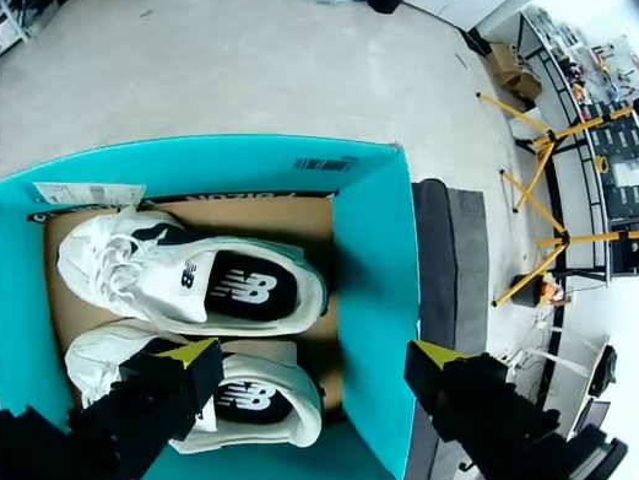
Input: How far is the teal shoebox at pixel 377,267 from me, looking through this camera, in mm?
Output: 198 mm
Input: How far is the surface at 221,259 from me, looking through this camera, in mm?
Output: 226 mm
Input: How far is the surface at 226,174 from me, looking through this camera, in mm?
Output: 187 mm
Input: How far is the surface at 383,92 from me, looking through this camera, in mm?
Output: 1254 mm
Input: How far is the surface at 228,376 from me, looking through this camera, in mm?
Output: 176 mm
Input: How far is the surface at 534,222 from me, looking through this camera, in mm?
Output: 1594 mm
